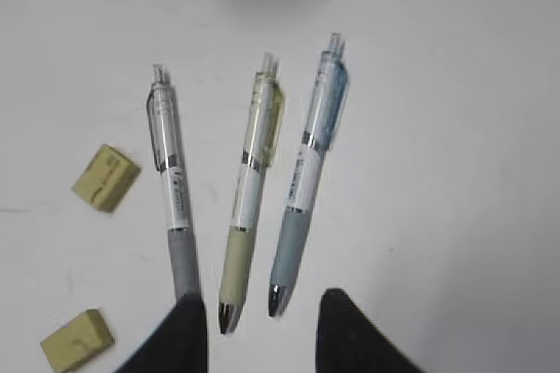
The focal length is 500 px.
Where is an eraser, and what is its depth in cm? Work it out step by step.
Position in the image: (109, 174)
Opposite edges: (89, 203), (124, 154)
Size in pixels = sqrt((124 - 89)^2 + (203 - 154)^2) = 60 px
Actual size ≈ 3.4 cm
Distance = focal length * actual size / size in pixels = 500 * 3.4 / 60 = 28.3 cm
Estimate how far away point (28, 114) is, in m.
0.316
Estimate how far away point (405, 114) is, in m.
0.259
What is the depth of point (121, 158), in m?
0.284
